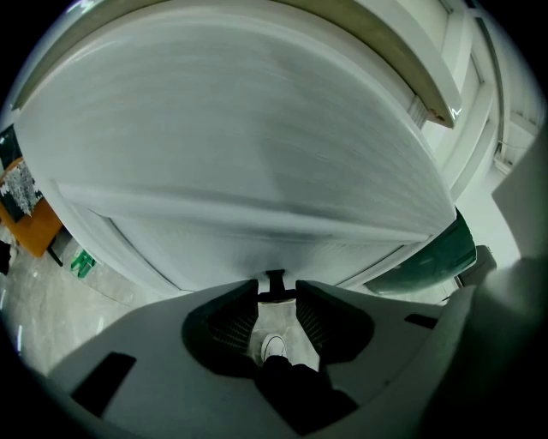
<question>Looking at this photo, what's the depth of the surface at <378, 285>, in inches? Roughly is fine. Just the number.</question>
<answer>28</answer>
